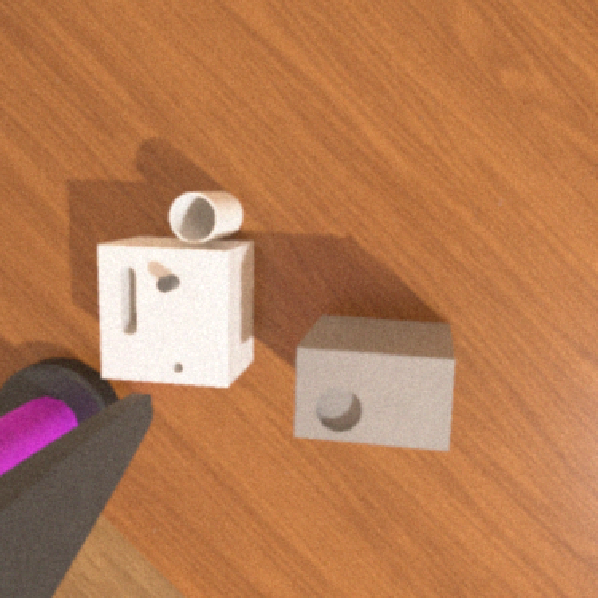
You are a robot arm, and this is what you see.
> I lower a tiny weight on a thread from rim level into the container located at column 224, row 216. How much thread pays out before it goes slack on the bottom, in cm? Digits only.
4.3
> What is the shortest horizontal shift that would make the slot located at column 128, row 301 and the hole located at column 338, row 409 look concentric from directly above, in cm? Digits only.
14.2
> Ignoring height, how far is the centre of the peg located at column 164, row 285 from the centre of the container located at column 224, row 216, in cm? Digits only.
4.0
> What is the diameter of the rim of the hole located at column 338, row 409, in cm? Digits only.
2.6
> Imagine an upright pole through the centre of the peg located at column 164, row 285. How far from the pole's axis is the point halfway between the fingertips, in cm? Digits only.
14.1
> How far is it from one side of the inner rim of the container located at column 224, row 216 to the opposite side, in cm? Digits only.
2.8
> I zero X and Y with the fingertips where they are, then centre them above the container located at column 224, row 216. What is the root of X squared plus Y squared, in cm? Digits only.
13.1
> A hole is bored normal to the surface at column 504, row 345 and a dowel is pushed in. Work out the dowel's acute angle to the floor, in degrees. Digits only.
90
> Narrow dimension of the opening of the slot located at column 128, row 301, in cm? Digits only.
1.0
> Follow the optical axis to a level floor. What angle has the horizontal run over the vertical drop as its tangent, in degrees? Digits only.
17
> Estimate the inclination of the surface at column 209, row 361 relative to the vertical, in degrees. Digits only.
90
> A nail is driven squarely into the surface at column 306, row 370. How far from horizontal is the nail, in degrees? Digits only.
90
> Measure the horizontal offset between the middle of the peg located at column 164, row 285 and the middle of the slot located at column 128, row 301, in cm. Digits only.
3.1
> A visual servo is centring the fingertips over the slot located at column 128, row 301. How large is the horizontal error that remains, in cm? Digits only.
17.1
